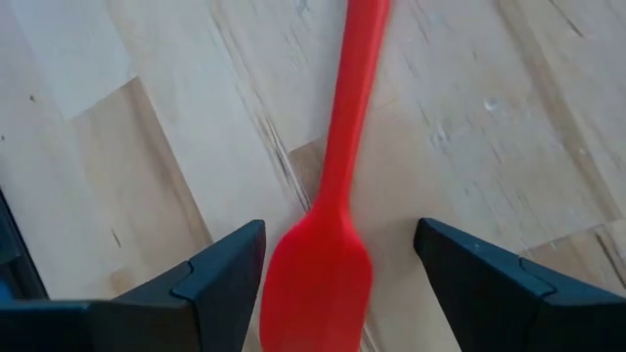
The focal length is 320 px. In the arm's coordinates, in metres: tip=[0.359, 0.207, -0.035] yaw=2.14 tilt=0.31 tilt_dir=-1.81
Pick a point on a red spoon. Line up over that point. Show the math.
Red spoon: at (328, 243)
Going straight down, the gripper lands at: (349, 230)
Gap right in the picture ≈ -0.007 m
Gap up in the picture ≈ -0.004 m
Picture right, in the arm's axes = (cos(yaw), sin(yaw)) = (cos(2.14), sin(2.14)) = (-0.539, 0.842)
Picture up, in the arm's axes = (-sin(yaw), cos(yaw)) = (-0.842, -0.539)
Move = gap right × picture right + gap up × picture up = -0.007 × (-0.539, 0.842) + (-0.004) × (-0.842, -0.539) = (0.007, -0.004) m
Goal = tip + move = (0.359, 0.207) + (0.007, -0.004) = (0.366, 0.203) m
Distance to move = √(0.007² + (-0.004)²) = 0.008 m
Lined up already (within 0.02 m)? 0.008 < 0.02, so yes
